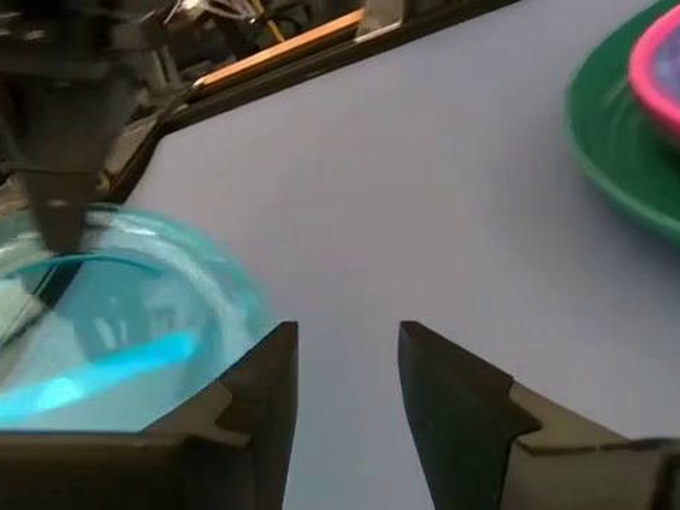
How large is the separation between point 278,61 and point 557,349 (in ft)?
1.67

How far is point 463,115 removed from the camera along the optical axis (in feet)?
1.13

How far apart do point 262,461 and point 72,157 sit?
150mm

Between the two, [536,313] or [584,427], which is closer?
[584,427]

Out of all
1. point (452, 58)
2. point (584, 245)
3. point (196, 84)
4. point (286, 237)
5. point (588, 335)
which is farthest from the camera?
point (196, 84)

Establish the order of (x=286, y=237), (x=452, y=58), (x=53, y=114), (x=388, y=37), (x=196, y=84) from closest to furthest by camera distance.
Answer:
(x=53, y=114) < (x=286, y=237) < (x=452, y=58) < (x=388, y=37) < (x=196, y=84)

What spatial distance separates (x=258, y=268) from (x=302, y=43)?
0.39 meters

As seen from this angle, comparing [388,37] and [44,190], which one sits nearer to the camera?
[44,190]

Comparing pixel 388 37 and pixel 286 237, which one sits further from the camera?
pixel 388 37

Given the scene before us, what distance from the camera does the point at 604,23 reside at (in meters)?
0.35

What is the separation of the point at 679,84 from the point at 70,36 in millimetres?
256

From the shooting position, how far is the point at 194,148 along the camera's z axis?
0.52 metres

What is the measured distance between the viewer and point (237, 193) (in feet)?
1.32

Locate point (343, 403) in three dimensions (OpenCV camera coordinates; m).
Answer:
(0.001, 0.069, 0.214)

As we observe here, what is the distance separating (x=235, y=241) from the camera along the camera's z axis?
0.35 m

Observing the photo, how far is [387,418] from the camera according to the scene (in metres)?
0.20

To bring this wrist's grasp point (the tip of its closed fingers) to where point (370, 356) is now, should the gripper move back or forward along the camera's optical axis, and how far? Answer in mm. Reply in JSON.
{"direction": "forward", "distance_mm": 117}

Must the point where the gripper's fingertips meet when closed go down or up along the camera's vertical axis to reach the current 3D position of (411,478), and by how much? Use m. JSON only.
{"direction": "down", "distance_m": 0.066}

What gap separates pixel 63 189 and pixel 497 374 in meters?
0.16

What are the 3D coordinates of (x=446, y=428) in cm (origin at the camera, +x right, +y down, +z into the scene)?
(1.8, 3.0, 8.0)

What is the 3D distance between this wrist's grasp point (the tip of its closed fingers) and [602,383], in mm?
122

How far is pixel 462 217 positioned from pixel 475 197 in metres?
0.02

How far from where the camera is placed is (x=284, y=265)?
30.5cm

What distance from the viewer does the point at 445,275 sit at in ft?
0.81

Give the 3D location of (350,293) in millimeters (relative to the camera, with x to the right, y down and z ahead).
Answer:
(5, 22, 262)

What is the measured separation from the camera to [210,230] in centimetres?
37.8

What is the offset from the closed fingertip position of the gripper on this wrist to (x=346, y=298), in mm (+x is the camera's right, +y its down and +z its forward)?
(2, 4, 152)
